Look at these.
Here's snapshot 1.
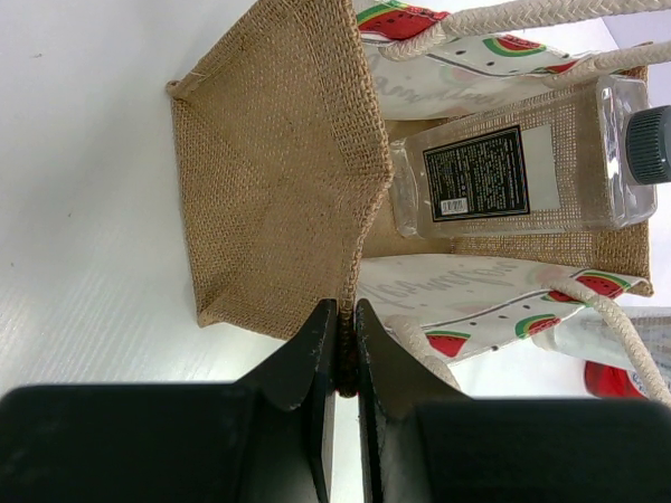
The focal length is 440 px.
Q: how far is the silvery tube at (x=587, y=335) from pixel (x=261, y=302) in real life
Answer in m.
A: ~0.333m
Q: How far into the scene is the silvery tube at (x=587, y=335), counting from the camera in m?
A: Depth: 0.397m.
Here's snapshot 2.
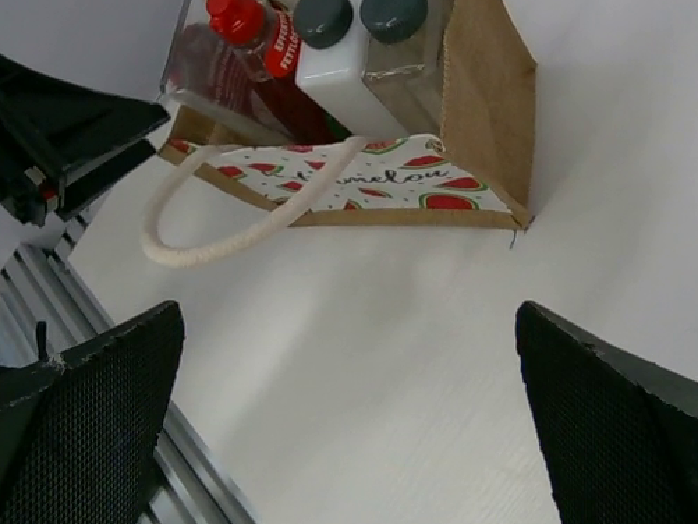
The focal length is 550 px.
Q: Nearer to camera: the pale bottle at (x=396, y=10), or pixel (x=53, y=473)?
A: That would be pixel (x=53, y=473).
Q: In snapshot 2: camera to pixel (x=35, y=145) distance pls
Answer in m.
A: 0.284m or so.
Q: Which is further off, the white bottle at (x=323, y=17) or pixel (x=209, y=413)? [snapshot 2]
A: Pixel (x=209, y=413) is farther.
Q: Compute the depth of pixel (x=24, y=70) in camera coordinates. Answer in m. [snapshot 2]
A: About 0.293m from the camera.
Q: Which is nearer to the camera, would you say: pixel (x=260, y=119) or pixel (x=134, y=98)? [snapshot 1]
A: pixel (x=260, y=119)
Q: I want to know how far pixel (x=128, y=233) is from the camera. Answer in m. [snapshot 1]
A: Maybe 0.234m.
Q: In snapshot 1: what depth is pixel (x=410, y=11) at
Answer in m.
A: That's 0.143m.
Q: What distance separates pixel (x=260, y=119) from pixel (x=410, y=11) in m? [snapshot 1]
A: Approximately 0.075m.
